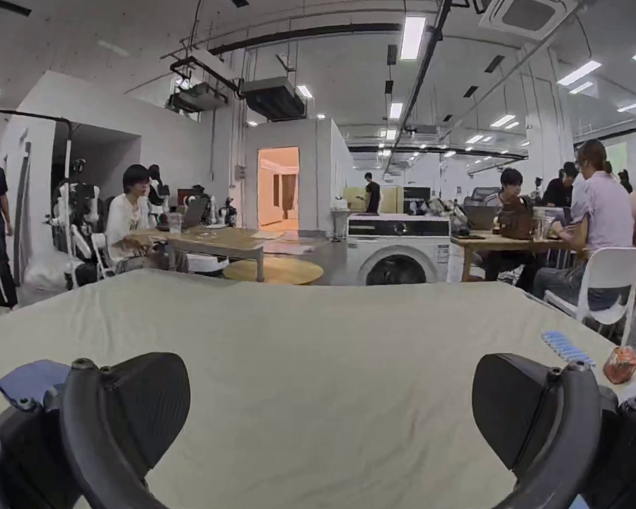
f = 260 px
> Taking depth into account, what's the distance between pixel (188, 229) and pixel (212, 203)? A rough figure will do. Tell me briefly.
approx 6 ft
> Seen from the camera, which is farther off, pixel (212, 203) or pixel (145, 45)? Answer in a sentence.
Pixel (145, 45) is further.
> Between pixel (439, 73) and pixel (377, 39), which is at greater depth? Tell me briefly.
Farther: pixel (439, 73)
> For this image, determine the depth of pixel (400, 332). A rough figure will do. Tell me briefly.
Estimated at 2 ft.
